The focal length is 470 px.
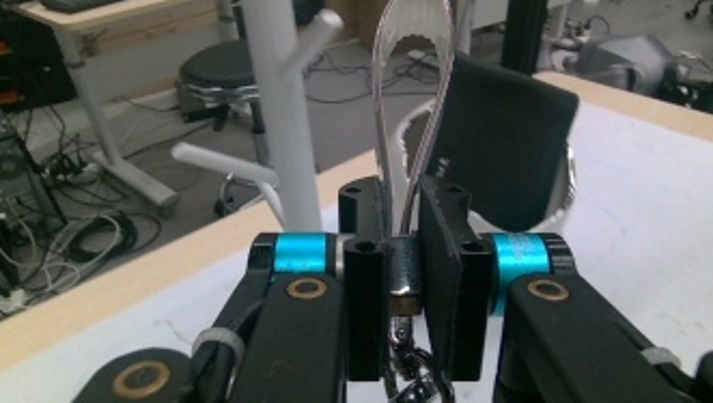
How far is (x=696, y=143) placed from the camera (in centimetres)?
50.1

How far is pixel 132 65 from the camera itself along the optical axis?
164.8 centimetres

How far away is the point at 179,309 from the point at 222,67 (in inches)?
34.74

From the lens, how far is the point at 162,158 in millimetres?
1835

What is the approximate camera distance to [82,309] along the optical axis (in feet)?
1.217

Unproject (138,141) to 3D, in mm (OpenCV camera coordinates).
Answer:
(-915, -253, 1973)

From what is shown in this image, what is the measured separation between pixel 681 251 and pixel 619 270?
2.35 inches

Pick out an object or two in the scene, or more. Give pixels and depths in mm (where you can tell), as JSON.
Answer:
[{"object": "post", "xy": [278, 85], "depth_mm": 203}, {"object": "metal keyring", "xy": [408, 397]}]

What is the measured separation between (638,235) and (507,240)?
366 millimetres

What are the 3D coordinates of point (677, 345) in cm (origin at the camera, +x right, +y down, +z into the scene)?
(20.7, 9.3, 29.6)

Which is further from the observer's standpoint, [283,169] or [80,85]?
[80,85]

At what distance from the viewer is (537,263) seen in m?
0.080

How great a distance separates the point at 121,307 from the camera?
36.9cm

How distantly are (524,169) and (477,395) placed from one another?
0.483 feet

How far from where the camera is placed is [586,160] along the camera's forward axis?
48.4cm

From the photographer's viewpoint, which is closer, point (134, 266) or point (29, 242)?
point (134, 266)

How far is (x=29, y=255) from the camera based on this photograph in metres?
1.370

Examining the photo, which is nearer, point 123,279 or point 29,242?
point 123,279
